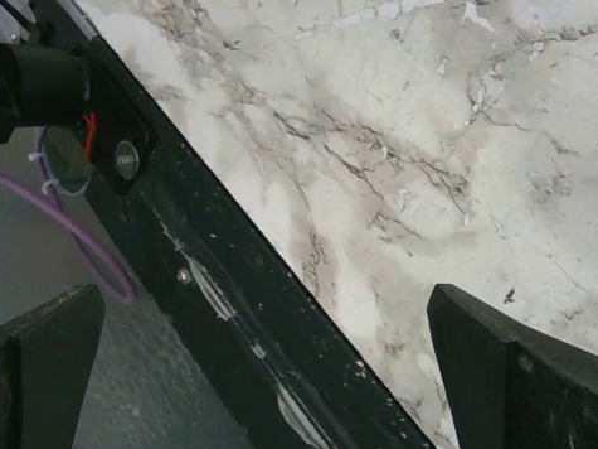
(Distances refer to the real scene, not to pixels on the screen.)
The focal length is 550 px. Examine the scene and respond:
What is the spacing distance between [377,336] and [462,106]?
0.435 feet

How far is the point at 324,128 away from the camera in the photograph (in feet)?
1.01

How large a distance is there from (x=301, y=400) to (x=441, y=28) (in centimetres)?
23.7

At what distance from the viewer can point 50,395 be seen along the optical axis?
0.11 metres

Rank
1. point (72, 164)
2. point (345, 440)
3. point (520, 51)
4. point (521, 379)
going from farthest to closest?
point (72, 164)
point (345, 440)
point (520, 51)
point (521, 379)

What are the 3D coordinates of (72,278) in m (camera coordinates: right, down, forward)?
(-0.216, 0.051, 0.514)

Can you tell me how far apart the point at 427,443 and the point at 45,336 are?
24.4cm

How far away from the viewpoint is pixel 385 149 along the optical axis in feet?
0.94

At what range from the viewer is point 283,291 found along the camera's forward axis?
349 mm

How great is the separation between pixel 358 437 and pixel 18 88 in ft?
1.09

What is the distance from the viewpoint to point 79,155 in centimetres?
46.9

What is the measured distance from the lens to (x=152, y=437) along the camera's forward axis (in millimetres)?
473

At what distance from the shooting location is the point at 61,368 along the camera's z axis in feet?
0.39

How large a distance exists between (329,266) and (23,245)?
40.0 cm

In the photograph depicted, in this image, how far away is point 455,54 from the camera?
0.26 metres

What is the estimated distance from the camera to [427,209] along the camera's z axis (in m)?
0.28

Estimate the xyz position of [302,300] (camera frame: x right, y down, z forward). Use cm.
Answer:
(0.2, 4.8, 34.1)

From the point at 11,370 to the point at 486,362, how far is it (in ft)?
0.29

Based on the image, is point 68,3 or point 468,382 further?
point 68,3

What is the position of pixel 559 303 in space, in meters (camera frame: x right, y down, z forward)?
(0.116, 0.035, 0.245)

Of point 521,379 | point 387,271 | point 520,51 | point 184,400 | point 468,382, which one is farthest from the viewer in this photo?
point 184,400

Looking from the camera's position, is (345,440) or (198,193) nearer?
(345,440)
